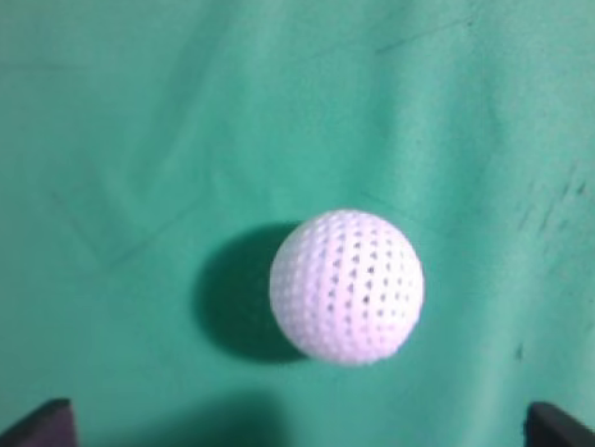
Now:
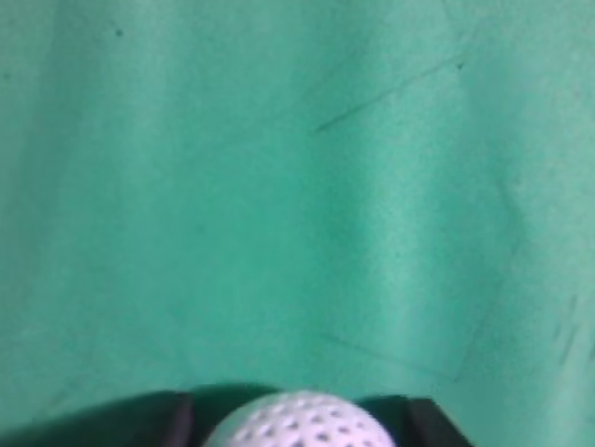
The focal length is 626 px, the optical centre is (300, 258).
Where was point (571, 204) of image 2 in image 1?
[534, 121]
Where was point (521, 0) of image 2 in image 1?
out of view
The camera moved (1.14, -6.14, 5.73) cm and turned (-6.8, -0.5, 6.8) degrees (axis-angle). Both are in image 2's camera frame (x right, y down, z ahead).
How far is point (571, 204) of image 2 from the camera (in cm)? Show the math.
In image 1: (534, 121)
Lens distortion: small
Corrected for the turn = (534, 121) rotated by (6.8, 0.5, -6.8) degrees = (526, 12)
Disparity in y = 12 - 204 = -192 px
Pixels from centre = 12 - 258 = -246 px
Depth = (focal length · move down - pixels from centre · move ahead) / disparity = (626 · (-6.14) - (-246) · 5.73) / (-192) = (-3843.64 - (-1409.58)) / (-192) = -2434.06 / (-192) = 12.7 cm
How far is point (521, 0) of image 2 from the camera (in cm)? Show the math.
In image 1: out of view, so can't triangulate
Depth ≈ 12.3 cm
